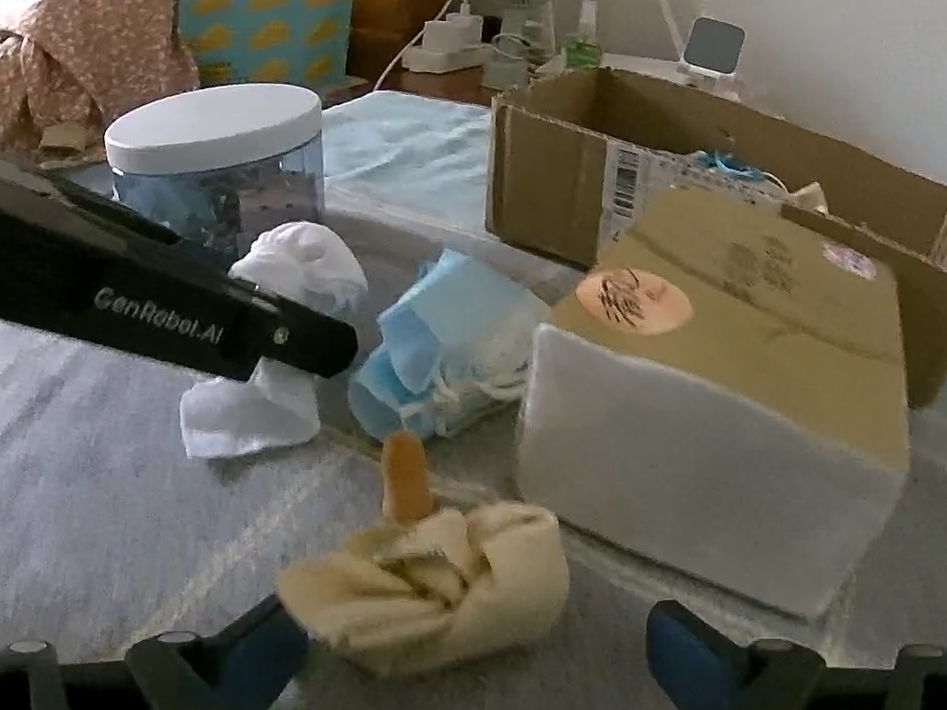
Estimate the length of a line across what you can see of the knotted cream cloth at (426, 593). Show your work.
Actual span: about 3.1 cm
Endpoints: (410, 525), (443, 665)
Span in pixels = sqrt((443 - 410)^2 + (665 - 525)^2) = 144 px
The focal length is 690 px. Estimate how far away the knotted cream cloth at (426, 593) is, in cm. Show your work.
Distance from the camera = focal length * actual span / span in pixels = 690 * 3.1 / 144 = 14.9 cm
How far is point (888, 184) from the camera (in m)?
0.304
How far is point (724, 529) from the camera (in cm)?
16.3
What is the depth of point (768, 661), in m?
0.087
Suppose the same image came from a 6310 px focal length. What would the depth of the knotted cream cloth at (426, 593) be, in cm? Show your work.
Distance from the camera = focal length * actual span / span in pixels = 6310 * 3.1 / 144 = 135.8 cm
